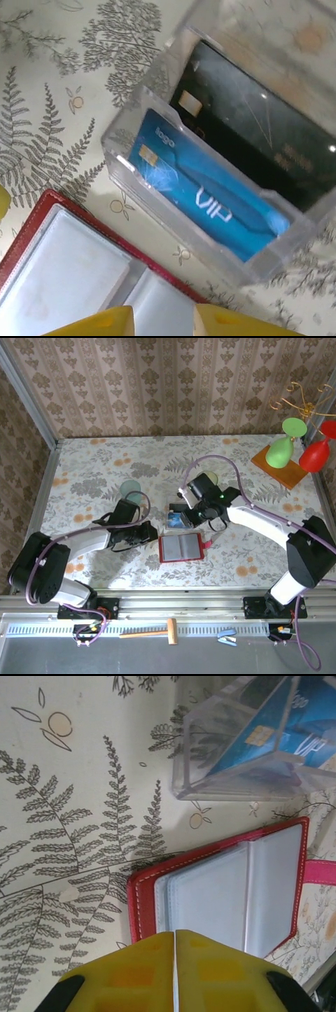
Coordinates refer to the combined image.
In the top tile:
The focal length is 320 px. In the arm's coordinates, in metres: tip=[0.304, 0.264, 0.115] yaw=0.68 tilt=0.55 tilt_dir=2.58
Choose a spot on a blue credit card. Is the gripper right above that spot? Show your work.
Blue credit card: pixel (211, 202)
Going straight down, the gripper lands at: (195, 269)
Offset right in the image ≈ 0.012 m
Offset up in the image ≈ 0.038 m
Image right, in the arm's axes = (cos(yaw), sin(yaw)) = (cos(0.68), sin(0.68)) = (0.778, 0.629)
Image up, in the arm's axes = (-sin(yaw), cos(yaw)) = (-0.629, 0.778)
Move = offset right × image right + offset up × image up = 0.012 × (0.778, 0.629) + 0.038 × (-0.629, 0.778) = (-0.015, 0.037) m
Goal = tip + move = (0.304, 0.264) + (-0.015, 0.037) = (0.289, 0.301) m
Length of the move = √((-0.015)² + 0.037²) = 0.040 m
Lined up (within 0.02 m)? 0.040 ≥ 0.02, so no
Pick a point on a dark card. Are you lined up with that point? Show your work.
Dark card: pixel (265, 136)
Going straight down, the gripper lands at: (195, 269)
Offset right in the image ≈ 0.037 m
Offset up in the image ≈ 0.065 m
Image right, in the arm's axes = (cos(yaw), sin(yaw)) = (cos(0.68), sin(0.68)) = (0.778, 0.629)
Image up, in the arm's axes = (-sin(yaw), cos(yaw)) = (-0.629, 0.778)
Move = offset right × image right + offset up × image up = 0.037 × (0.778, 0.629) + 0.065 × (-0.629, 0.778) = (-0.012, 0.074) m
Goal = tip + move = (0.304, 0.264) + (-0.012, 0.074) = (0.292, 0.338) m
Length of the move = √((-0.012)² + 0.074²) = 0.075 m
Lined up (within 0.02 m)? 0.075 ≥ 0.02, so no
